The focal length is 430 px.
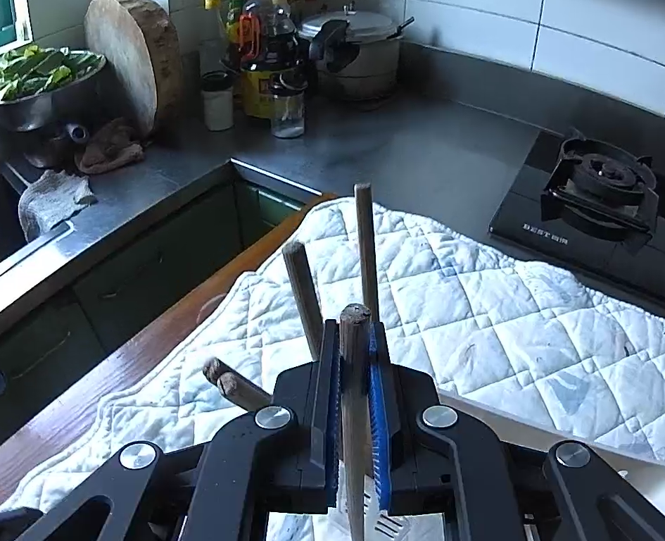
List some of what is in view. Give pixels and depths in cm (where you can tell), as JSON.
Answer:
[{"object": "round chopping board", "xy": [134, 56], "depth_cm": 63.3}, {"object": "holder", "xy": [546, 444]}, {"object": "pot", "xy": [356, 49], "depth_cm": 78.9}]

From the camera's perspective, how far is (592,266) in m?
0.523

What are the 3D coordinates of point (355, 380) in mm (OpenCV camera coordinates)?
(6, 30, 117)

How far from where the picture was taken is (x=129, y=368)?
39.3 cm

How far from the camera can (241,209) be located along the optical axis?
788 mm

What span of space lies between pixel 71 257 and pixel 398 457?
59.6 cm

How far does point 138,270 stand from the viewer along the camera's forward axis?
0.648 m

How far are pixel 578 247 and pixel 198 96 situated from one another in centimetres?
79.5

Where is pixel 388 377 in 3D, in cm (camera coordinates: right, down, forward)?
(1.3, 2.5, 10.0)

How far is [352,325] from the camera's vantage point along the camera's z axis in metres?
0.112

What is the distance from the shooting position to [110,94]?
30.46 inches

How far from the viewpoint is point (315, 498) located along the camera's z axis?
0.238 feet

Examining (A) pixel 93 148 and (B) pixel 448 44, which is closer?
(A) pixel 93 148

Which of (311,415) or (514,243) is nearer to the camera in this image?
(311,415)

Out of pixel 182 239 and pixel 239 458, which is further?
pixel 182 239

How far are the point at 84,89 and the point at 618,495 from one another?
2.834ft

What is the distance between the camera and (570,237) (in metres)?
0.567

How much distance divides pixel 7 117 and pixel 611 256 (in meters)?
1.042
